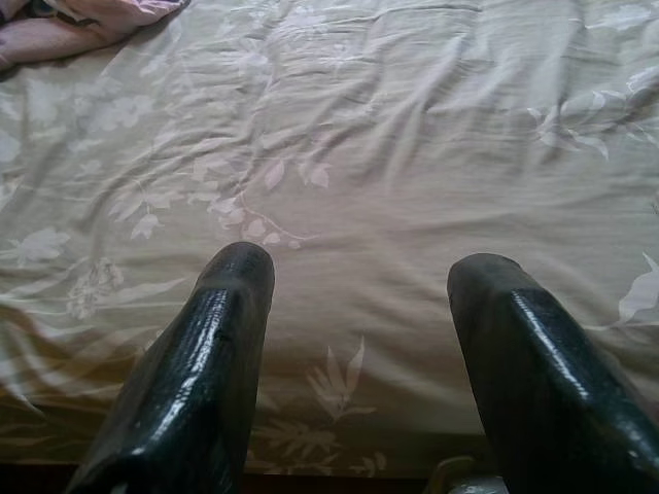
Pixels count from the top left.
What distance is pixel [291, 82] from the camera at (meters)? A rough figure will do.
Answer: Roughly 0.51m.
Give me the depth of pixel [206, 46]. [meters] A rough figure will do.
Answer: Depth: 0.58m.
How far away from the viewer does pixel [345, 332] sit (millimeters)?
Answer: Close to 328mm.
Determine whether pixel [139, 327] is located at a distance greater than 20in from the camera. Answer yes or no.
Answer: no
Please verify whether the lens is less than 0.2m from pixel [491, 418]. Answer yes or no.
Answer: yes
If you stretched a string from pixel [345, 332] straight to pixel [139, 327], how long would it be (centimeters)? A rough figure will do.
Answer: Roughly 17cm.
